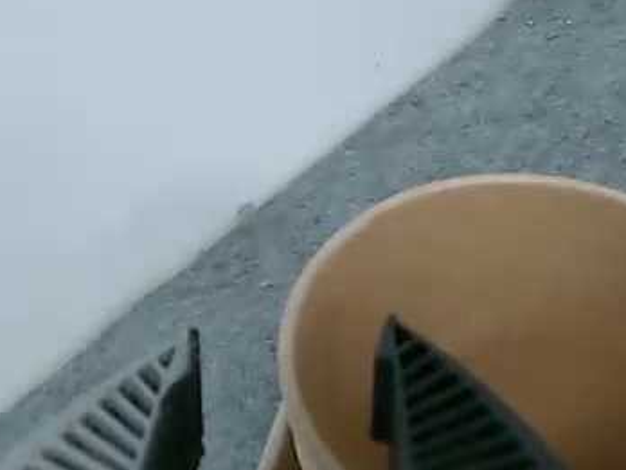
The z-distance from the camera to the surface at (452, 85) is forty centimetres.
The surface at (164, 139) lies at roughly forty centimetres from the camera.
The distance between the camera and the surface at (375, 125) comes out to forty centimetres.
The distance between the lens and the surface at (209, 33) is forty centimetres.
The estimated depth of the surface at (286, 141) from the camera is forty-three centimetres.
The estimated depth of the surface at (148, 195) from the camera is forty centimetres.
